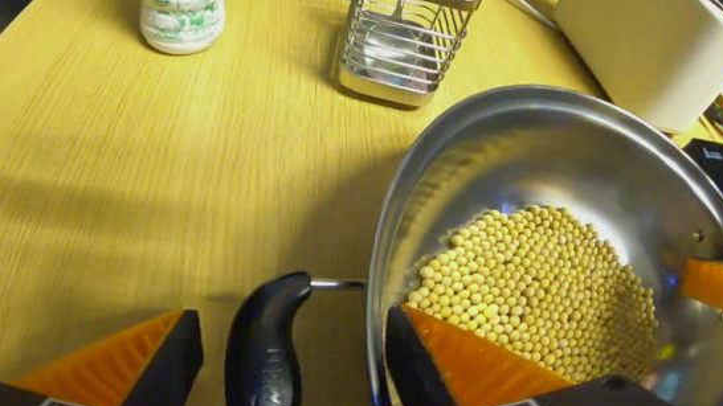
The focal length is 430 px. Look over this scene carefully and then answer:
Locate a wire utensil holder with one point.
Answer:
[409,36]

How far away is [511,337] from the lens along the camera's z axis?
0.680 feet

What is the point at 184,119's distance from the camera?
0.227 m

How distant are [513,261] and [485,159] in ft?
0.227

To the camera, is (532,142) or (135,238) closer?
(135,238)

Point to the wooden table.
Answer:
(85,169)

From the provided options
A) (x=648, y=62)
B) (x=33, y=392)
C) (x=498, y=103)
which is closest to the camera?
(x=33, y=392)

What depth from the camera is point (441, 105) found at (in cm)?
30.6

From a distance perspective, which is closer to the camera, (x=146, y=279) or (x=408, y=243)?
(x=146, y=279)

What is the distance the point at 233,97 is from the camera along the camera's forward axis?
0.814 ft

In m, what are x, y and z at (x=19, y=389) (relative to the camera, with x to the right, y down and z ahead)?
(-0.076, 0.058, 0.068)

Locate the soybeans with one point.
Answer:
(535, 288)

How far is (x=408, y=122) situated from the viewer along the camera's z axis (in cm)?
28.3

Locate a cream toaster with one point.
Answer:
(654, 27)

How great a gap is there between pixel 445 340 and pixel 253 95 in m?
0.203

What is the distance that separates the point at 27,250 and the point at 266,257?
0.118m

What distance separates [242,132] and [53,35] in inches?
6.98

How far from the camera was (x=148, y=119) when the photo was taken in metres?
0.218

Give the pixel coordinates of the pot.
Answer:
[547,150]

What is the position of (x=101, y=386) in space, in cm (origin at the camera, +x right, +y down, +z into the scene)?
(-6.3, 5.9, 8.6)

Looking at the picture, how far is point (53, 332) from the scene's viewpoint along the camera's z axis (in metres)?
0.141

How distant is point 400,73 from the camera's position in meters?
0.268
